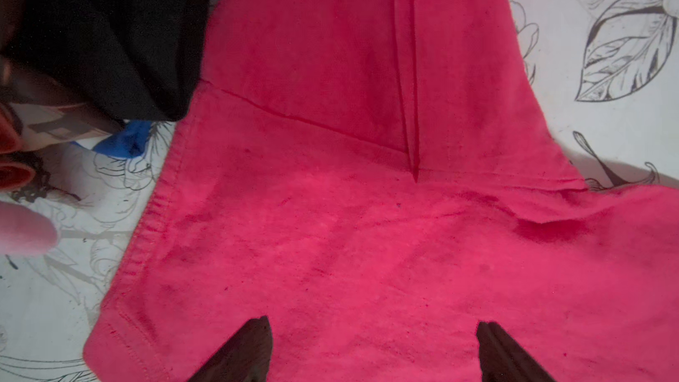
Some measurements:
If I want the fingers aimed exactly at the dark garment near (112,25), how do I shift them without going forward (centimetres)? 10.1 cm to the left, 8.8 cm up
How much more must the gripper move forward for its fingers to be level with the dark garment near (112,25) (centimetres)? 5.9 cm
To center the crimson cloth near (371,205) on the gripper's axis, what sideways and vertical motion is required (centimetres)? 0.2 cm to the left, 0.8 cm up
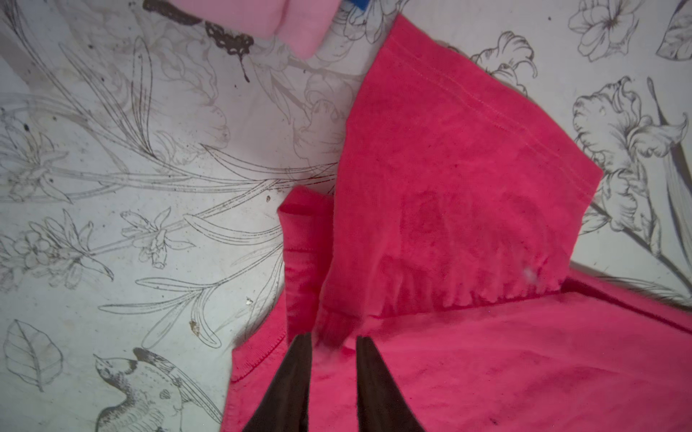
How much more must the gripper move forward for its fingers to be level with the crimson cloth near (460,245) (centimetres)? 8.3 cm
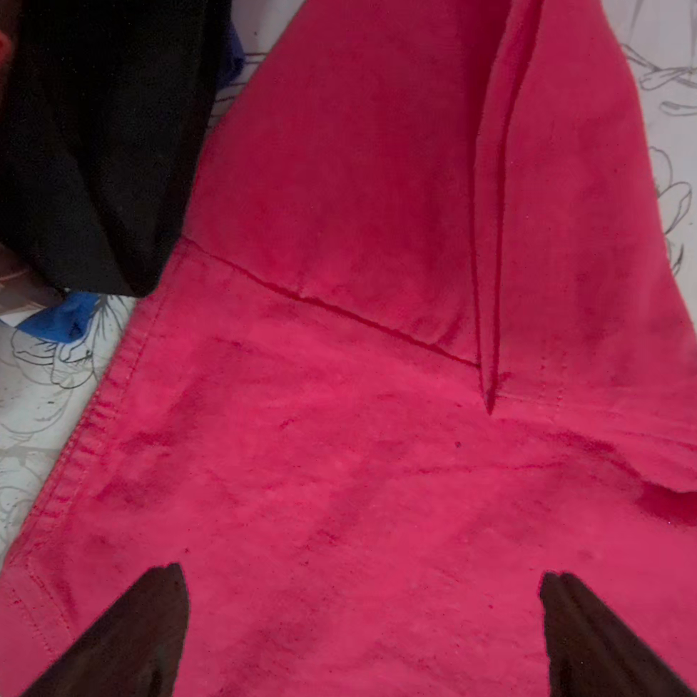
How much more must the gripper move forward for its fingers to be level with the dark garment near (83,189) (centimetres)? 6.8 cm
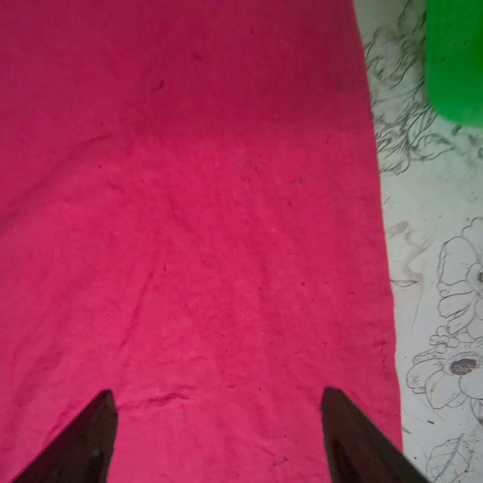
How much more must the gripper move forward for its fingers to be level with the crimson cloth near (103,199) (centimetres)? 15.1 cm
